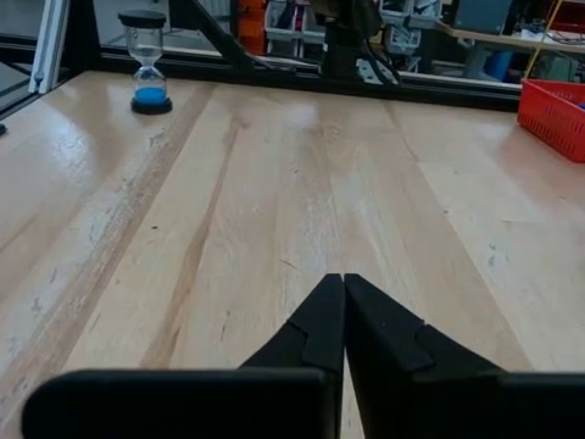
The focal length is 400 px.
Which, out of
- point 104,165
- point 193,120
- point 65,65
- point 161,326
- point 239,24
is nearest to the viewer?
point 161,326

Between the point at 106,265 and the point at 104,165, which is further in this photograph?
the point at 104,165

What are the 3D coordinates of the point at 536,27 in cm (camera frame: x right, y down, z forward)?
(118.1, -92.8, 187.0)

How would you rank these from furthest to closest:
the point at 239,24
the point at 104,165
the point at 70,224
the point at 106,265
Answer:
the point at 239,24, the point at 104,165, the point at 70,224, the point at 106,265

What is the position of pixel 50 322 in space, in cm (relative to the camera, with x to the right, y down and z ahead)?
(-12.3, 5.2, 20.3)

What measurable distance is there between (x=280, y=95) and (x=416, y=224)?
1.022 ft

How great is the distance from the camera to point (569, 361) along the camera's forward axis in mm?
210

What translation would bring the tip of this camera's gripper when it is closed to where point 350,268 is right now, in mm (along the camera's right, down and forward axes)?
(24, 13, 149)

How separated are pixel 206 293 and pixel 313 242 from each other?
85 mm

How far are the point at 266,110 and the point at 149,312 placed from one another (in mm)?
334

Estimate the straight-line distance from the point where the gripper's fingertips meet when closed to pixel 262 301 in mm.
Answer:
126

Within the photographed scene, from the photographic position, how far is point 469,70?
2.194 m

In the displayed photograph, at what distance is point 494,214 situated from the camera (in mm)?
331

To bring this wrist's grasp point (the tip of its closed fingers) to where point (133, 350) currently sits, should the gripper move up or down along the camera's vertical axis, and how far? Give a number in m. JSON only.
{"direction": "down", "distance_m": 0.045}

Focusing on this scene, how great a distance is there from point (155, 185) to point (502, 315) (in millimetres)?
265

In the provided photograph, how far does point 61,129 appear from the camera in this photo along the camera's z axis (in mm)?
389

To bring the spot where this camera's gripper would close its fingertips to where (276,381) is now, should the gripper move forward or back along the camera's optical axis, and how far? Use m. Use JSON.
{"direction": "back", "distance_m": 0.074}

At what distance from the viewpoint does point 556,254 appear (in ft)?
0.957

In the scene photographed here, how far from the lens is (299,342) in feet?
0.221

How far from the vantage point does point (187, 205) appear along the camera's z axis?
0.987 feet

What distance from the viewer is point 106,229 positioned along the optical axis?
0.881 feet

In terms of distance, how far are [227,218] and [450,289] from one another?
0.526 ft

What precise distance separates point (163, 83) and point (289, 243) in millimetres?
281

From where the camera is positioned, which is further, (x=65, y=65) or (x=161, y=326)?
(x=65, y=65)

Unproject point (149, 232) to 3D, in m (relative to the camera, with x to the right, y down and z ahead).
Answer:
(-0.096, 0.009, 0.270)

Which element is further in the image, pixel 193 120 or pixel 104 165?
pixel 193 120

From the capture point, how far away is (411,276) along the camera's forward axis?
0.841ft
